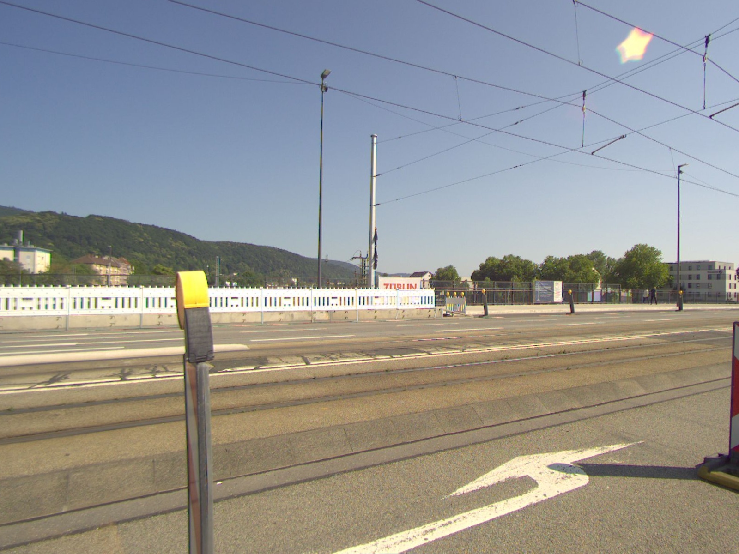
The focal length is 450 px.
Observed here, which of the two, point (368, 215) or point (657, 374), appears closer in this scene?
point (657, 374)

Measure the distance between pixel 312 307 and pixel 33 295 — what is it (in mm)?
9632

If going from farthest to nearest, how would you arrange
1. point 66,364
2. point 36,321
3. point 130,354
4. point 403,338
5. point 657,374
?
point 36,321
point 403,338
point 130,354
point 66,364
point 657,374

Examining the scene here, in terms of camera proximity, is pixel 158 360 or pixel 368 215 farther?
pixel 368 215

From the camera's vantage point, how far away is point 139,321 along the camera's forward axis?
16.9 m

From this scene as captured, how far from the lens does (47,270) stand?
23.0 m

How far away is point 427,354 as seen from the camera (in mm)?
7885

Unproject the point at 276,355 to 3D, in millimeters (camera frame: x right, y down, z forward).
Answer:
(-1582, 1299, 7889)

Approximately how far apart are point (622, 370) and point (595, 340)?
136 inches

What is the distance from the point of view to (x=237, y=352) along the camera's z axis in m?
8.26

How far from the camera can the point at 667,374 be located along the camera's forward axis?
651cm

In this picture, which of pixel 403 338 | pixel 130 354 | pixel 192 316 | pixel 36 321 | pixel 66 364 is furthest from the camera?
pixel 192 316

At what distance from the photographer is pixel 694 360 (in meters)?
7.33

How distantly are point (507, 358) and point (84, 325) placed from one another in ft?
48.5

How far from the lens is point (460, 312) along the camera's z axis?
77.1ft

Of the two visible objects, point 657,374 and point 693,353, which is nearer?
point 657,374

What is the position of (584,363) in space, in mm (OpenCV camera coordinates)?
(3480, 1341, 7169)

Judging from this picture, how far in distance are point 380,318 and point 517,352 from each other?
1180 cm

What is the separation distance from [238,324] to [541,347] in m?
11.4

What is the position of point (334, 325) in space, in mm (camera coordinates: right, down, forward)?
(-1256, 1662, 16409)

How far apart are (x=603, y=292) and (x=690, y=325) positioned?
30908 millimetres

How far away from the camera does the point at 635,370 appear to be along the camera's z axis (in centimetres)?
656

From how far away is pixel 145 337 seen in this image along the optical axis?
1261 centimetres
